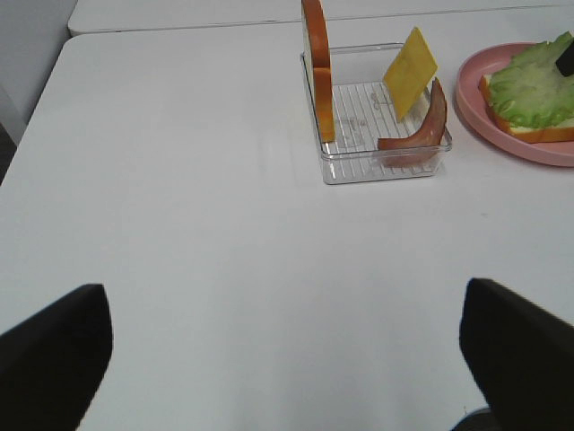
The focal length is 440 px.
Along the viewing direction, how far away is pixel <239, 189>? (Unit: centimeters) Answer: Depth: 48 centimeters.
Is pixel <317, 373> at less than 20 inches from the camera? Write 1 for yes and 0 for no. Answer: 1
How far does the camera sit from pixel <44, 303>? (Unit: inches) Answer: About 15 inches from the camera.
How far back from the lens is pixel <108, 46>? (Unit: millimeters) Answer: 662 millimeters, roughly.
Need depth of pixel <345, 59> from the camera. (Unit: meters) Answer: Estimated at 0.57 meters.
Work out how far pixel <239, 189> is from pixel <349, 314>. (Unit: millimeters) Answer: 179 millimeters
